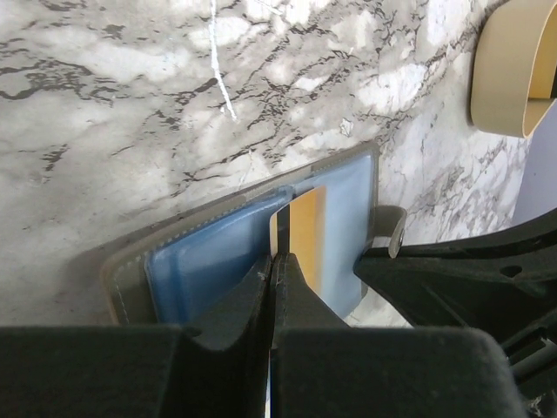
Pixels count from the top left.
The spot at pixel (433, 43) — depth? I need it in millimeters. 233 millimeters
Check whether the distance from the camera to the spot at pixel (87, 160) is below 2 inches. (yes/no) no
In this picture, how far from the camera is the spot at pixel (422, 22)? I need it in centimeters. 21.5 centimeters
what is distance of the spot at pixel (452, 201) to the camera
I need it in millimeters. 343 millimeters
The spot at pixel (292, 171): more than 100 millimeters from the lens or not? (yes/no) yes
